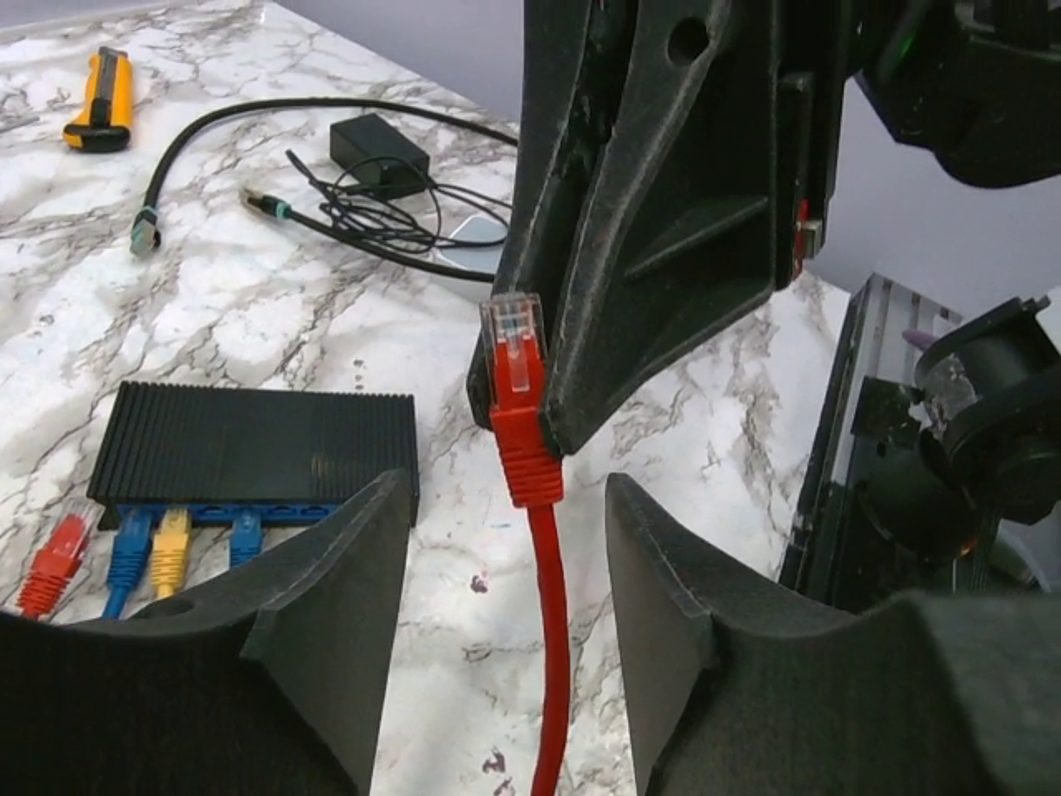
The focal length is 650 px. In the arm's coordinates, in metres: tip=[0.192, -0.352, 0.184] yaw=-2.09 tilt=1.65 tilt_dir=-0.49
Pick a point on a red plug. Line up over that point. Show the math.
Red plug: pixel (57, 563)
Where the gripper would land: (506, 488)
Gap right in the picture ≈ -0.154 m
Gap up in the picture ≈ 0.048 m (as if seen from straight overhead; perspective puts the point's pixel below the landing spot)
Picture right, in the arm's axes = (cos(yaw), sin(yaw)) = (cos(-2.09), sin(-2.09)) = (-0.496, -0.868)
Picture up, in the arm's axes = (-sin(yaw), cos(yaw)) = (0.868, -0.496)
Move = gap right × picture right + gap up × picture up = -0.154 × (-0.496, -0.868) + 0.048 × (0.868, -0.496) = (0.118, 0.110) m
New position = tip + move = (0.192, -0.352) + (0.118, 0.110) = (0.310, -0.242) m
Distance to move = √(0.118² + 0.110²) = 0.161 m
Already lined up (within 0.02 m)? 0.161 ≥ 0.02, so no
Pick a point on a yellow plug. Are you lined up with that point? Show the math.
Yellow plug: pixel (174, 531)
Where the gripper would land: (506, 488)
Gap right in the picture ≈ -0.114 m
Gap up in the picture ≈ 0.065 m (as if seen from straight overhead; perspective puts the point's pixel below the landing spot)
Picture right, in the arm's axes = (cos(yaw), sin(yaw)) = (cos(-2.09), sin(-2.09)) = (-0.496, -0.868)
Picture up, in the arm's axes = (-sin(yaw), cos(yaw)) = (0.868, -0.496)
Move = gap right × picture right + gap up × picture up = -0.114 × (-0.496, -0.868) + 0.065 × (0.868, -0.496) = (0.113, 0.067) m
New position = tip + move = (0.192, -0.352) + (0.113, 0.067) = (0.305, -0.285) m
Distance to move = √(0.113² + 0.067²) = 0.131 m
Lined up (within 0.02 m)? 0.131 ≥ 0.02, so no
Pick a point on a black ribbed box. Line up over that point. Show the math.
Black ribbed box: pixel (204, 448)
Where the gripper would land: (506, 488)
Gap right in the picture ≈ -0.114 m
Gap up in the picture ≈ 0.102 m
Picture right, in the arm's axes = (cos(yaw), sin(yaw)) = (cos(-2.09), sin(-2.09)) = (-0.496, -0.868)
Picture up, in the arm's axes = (-sin(yaw), cos(yaw)) = (0.868, -0.496)
Move = gap right × picture right + gap up × picture up = -0.114 × (-0.496, -0.868) + 0.102 × (0.868, -0.496) = (0.145, 0.048) m
New position = tip + move = (0.192, -0.352) + (0.145, 0.048) = (0.337, -0.304) m
Distance to move = √(0.145² + 0.048²) = 0.153 m
Already lined up (within 0.02 m)? 0.153 ≥ 0.02, so no
